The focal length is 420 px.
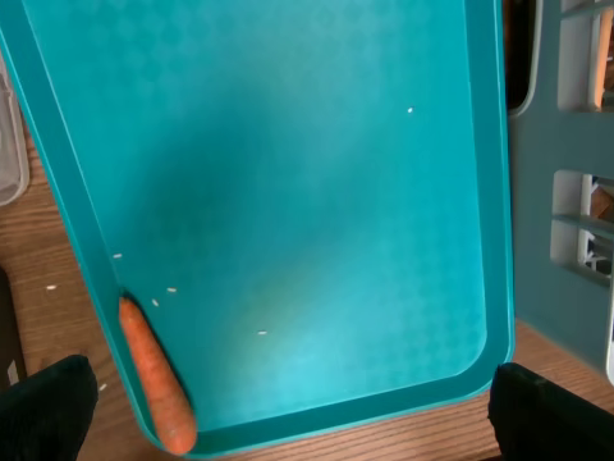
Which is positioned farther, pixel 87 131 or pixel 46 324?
pixel 46 324

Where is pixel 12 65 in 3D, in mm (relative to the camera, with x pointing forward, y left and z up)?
(239, 175, 98)

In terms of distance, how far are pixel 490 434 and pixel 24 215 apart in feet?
1.38

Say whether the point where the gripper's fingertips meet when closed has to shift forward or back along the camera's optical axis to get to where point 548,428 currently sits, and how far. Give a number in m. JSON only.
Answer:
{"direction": "back", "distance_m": 0.019}

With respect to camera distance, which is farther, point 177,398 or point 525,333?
point 525,333

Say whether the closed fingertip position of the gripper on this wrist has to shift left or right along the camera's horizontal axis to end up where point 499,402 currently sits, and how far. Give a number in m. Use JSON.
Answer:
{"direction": "right", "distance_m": 0.047}

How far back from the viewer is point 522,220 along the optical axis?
0.30 m

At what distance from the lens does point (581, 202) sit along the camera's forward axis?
259 millimetres

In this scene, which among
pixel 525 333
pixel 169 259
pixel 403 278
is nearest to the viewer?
pixel 169 259

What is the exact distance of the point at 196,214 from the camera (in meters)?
0.29

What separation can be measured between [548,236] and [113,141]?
0.30 metres

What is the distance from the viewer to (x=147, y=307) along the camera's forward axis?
30.4 centimetres

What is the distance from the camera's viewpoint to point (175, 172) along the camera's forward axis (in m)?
0.28

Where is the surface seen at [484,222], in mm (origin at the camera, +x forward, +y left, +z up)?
(315, -133, 6)

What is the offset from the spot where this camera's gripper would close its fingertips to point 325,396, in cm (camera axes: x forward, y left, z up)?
(24.6, -1.9, -10.2)

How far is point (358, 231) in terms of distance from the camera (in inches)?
12.02

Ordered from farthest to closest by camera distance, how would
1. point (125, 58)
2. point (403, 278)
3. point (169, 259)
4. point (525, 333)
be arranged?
1. point (525, 333)
2. point (403, 278)
3. point (169, 259)
4. point (125, 58)

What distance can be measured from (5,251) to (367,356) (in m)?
0.28

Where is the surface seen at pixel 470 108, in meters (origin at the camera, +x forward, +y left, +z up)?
(0.290, -0.112, 0.084)

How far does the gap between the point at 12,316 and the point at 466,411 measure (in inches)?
14.70

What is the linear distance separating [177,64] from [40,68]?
8.4 centimetres

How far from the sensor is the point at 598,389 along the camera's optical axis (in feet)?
1.23

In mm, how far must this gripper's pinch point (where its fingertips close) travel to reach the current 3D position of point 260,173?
207

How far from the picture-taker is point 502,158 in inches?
11.56

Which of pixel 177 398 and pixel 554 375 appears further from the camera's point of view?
pixel 554 375

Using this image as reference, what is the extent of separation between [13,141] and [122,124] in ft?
0.23

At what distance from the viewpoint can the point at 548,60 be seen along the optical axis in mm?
253
